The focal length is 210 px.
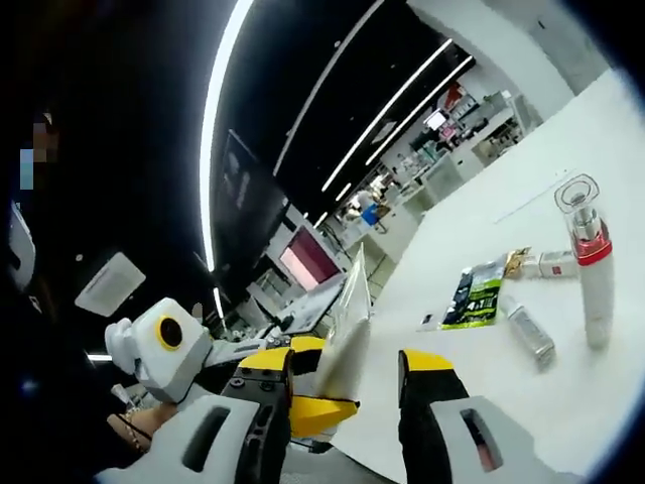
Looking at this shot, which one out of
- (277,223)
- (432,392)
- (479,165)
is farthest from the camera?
(479,165)

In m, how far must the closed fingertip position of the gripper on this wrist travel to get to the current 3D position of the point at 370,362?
0.37

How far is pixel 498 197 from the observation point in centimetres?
51.2

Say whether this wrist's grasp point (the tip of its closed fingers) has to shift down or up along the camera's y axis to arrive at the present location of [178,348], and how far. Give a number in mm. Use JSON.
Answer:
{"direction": "down", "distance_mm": 19}

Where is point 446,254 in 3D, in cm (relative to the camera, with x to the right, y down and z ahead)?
(32.3, 1.3, 55.7)

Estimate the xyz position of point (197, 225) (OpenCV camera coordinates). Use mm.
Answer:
(-2167, -389, 2781)

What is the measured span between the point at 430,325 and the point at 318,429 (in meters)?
0.36

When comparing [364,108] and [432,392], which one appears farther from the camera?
[364,108]

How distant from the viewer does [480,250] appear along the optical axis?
0.42 m

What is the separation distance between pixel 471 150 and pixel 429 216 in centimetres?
157.2

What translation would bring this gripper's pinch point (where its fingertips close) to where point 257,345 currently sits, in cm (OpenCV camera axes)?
(-8.0, 2.8, 3.6)

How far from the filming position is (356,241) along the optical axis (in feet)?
12.03

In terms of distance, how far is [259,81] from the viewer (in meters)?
1.83

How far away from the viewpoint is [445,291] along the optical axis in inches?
16.74

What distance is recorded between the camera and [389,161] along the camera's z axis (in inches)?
212.93

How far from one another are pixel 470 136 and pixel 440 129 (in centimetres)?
238.2

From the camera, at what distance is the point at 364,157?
211.24 inches

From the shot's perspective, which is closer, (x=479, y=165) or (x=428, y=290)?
(x=428, y=290)

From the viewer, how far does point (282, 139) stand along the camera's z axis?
314.2 cm

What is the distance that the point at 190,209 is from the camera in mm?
2452

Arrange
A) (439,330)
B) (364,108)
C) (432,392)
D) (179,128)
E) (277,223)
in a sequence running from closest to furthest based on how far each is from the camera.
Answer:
(432,392) < (439,330) < (277,223) < (179,128) < (364,108)

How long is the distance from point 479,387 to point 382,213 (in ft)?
10.01

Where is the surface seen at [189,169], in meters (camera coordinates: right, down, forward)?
(-1.757, -0.968, 1.972)

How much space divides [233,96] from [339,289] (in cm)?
251.9

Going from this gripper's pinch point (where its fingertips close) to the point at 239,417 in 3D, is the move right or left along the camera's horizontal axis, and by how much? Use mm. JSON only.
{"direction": "left", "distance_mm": 42}

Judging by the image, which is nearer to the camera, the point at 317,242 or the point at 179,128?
the point at 317,242

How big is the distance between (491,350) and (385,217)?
2842 millimetres
